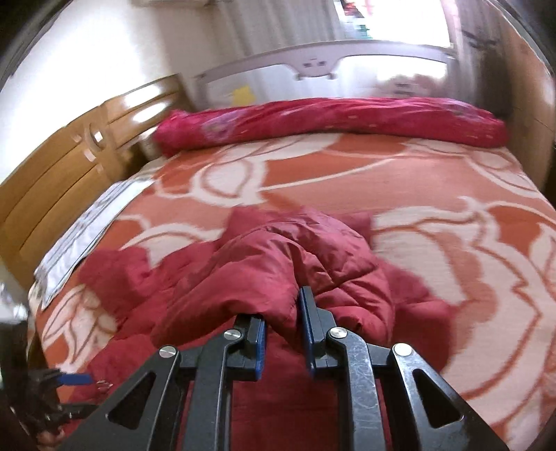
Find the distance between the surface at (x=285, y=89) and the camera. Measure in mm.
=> Roughly 1194 millimetres from the viewpoint.
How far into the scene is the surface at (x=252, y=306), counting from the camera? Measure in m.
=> 0.096 metres or so.
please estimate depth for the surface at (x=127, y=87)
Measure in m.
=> Estimated at 0.878 metres.
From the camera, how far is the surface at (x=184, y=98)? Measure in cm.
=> The depth is 132.8 centimetres.
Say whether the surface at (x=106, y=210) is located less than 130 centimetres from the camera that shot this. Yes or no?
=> Yes
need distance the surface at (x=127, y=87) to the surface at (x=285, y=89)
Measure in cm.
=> roughly 110.6 centimetres
